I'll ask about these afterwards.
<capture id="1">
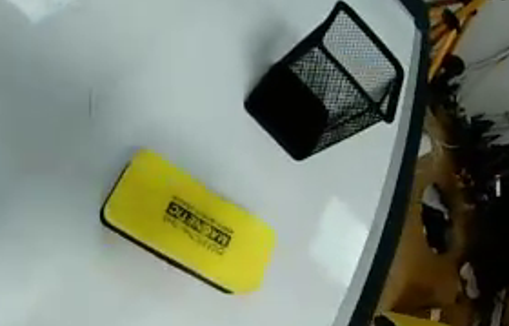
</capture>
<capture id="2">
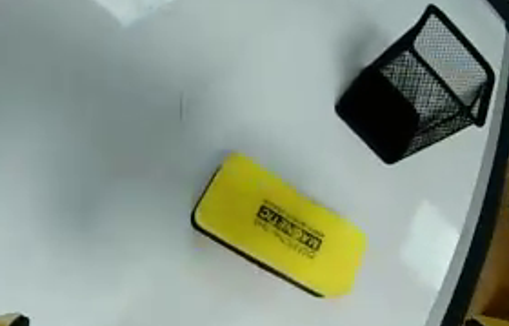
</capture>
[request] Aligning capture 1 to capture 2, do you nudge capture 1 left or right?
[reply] right
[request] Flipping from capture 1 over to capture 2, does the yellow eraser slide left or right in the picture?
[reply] right
